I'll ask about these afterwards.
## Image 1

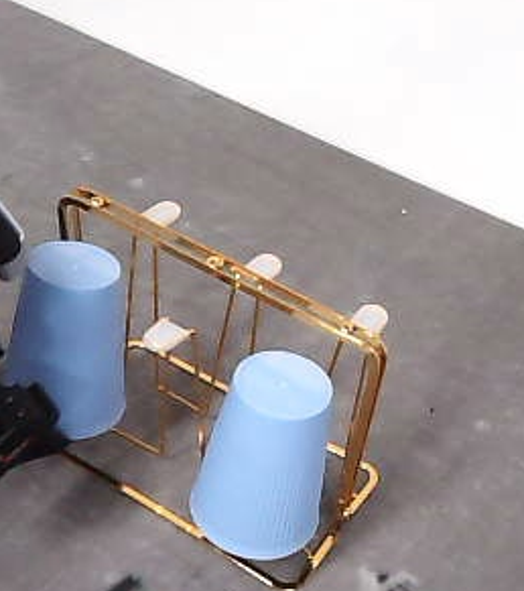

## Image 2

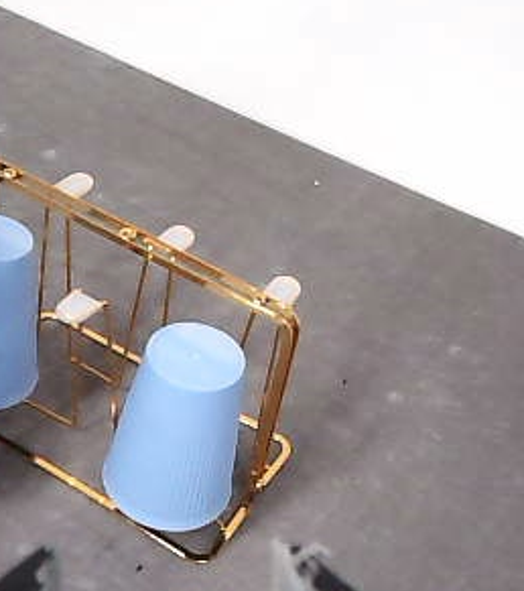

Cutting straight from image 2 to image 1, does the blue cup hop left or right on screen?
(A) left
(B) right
B
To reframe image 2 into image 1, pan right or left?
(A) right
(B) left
B
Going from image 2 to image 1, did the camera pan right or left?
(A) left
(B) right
A
